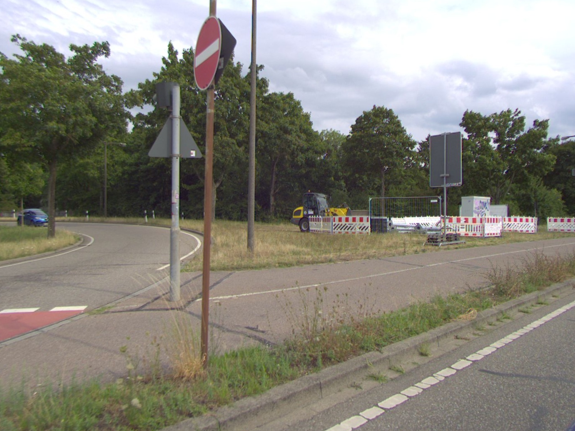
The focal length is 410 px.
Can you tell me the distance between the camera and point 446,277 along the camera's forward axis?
341 inches

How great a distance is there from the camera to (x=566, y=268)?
10080 mm

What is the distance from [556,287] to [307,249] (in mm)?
6408

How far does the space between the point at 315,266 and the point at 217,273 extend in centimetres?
239

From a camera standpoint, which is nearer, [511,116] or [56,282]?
[56,282]

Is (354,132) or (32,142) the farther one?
(354,132)

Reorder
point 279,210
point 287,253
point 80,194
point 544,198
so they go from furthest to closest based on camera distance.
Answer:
point 80,194
point 544,198
point 279,210
point 287,253

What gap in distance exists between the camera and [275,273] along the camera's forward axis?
891 cm

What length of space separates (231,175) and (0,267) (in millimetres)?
41924

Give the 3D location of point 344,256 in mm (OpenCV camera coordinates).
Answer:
(1537, 1063, 11316)

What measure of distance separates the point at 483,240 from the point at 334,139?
42.1 metres

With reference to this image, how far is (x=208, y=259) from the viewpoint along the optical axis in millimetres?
10381

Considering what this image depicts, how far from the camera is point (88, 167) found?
49880 millimetres

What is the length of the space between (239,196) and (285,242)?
107 ft

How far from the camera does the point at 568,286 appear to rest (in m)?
8.42

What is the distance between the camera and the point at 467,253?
13.0 meters

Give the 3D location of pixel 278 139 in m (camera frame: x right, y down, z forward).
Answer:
(-0.71, -5.60, 31.83)

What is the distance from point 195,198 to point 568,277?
45158 millimetres

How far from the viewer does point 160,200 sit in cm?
5432

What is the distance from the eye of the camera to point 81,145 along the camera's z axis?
68.4ft

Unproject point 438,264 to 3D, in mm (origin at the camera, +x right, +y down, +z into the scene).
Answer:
(3692, 1165, 10403)

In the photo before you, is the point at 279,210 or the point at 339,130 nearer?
the point at 279,210

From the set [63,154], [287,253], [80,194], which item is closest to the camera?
[287,253]
